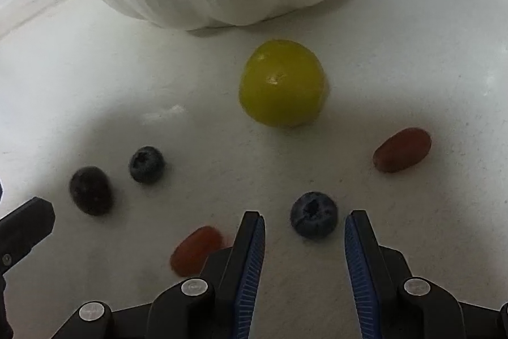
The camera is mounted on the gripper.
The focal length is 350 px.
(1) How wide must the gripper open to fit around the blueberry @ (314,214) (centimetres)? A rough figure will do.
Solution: 2 centimetres
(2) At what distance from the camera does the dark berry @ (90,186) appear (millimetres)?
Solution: 170 millimetres
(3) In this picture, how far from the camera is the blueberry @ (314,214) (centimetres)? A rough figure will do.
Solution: 16 centimetres
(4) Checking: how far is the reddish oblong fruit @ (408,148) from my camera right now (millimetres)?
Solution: 171 millimetres
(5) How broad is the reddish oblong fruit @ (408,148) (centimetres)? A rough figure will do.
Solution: 2 centimetres
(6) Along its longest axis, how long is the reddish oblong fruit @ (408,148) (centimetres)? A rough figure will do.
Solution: 3 centimetres
